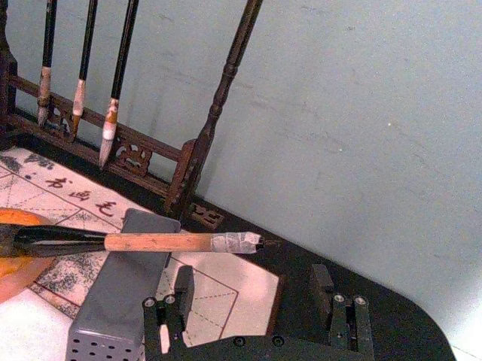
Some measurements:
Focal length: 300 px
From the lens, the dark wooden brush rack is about 0.328 m away.
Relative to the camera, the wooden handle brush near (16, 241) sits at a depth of 0.193 m.
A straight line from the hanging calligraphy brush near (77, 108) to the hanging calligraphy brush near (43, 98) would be 0.040 m long.
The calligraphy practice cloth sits 0.309 m from the camera.
